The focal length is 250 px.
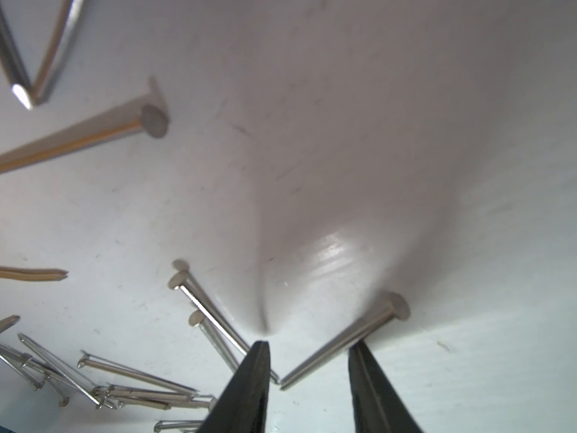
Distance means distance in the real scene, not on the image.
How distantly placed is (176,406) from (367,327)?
0.153 meters

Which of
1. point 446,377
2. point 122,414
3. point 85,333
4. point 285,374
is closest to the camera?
point 446,377

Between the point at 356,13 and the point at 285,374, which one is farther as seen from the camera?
the point at 285,374

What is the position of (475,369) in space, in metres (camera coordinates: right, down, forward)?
(0.063, 0.048, 0.078)

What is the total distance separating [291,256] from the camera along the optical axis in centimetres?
6.7

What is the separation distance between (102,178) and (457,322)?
104mm

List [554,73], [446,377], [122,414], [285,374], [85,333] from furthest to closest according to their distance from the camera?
[122,414], [85,333], [285,374], [446,377], [554,73]

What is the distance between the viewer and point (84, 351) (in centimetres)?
14.9

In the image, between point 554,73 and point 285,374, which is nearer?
point 554,73

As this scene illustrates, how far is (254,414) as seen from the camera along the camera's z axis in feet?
0.246

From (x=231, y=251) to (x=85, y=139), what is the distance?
4.3 centimetres

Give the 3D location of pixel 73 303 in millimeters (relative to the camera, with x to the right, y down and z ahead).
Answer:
(-94, 35, 118)

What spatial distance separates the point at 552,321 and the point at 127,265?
13.0cm

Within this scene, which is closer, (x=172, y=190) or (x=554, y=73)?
(x=554, y=73)

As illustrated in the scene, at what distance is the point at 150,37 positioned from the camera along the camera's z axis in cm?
4.7

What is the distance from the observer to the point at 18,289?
119mm

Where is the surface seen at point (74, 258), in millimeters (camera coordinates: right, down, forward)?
(-77, 14, 97)

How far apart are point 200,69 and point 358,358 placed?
0.088 meters

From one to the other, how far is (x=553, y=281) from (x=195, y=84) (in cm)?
8.9

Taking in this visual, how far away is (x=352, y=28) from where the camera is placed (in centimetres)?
3.9

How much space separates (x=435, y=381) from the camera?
0.278ft

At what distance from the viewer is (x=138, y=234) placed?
8.1 cm

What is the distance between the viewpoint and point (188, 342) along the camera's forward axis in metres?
0.113
